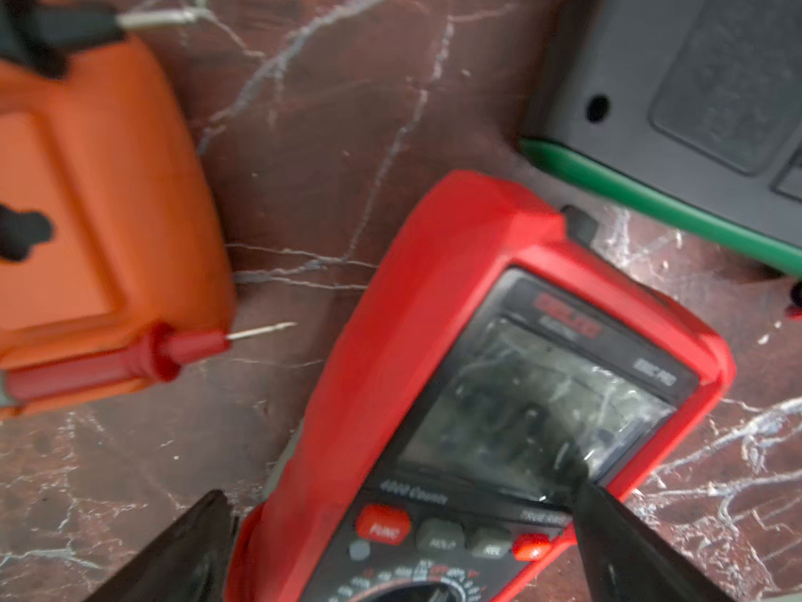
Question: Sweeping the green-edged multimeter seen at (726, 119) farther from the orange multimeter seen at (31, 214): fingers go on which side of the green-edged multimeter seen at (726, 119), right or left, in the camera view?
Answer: Left.

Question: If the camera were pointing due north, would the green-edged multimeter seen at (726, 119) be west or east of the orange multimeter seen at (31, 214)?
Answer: East.

